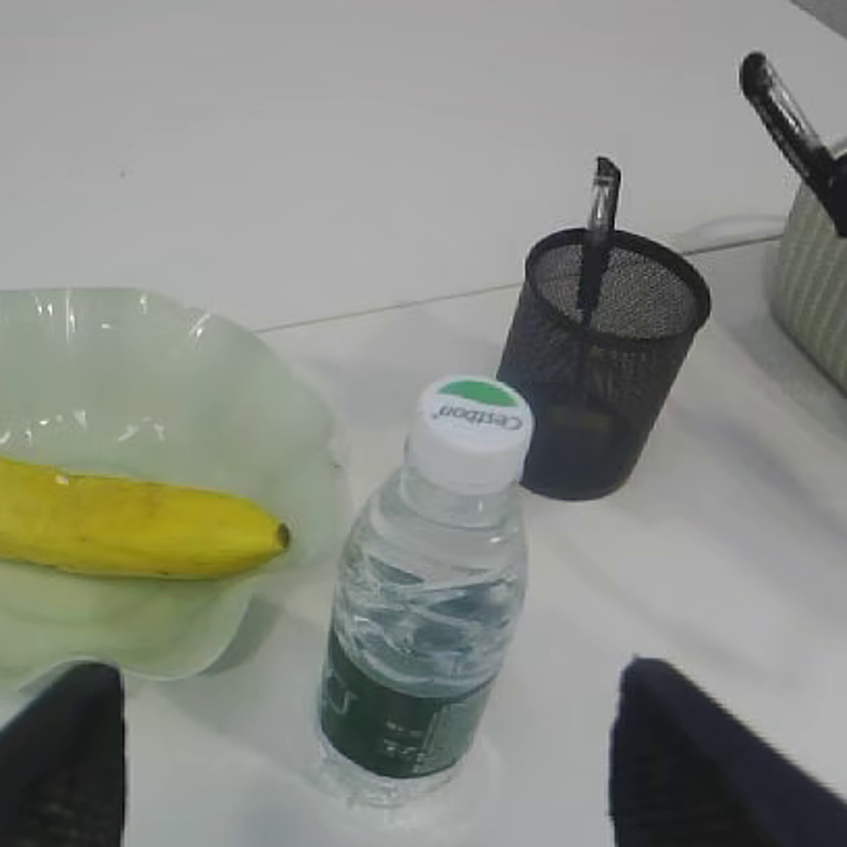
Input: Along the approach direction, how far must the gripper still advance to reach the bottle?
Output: 0.163 metres.
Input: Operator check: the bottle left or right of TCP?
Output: Right.
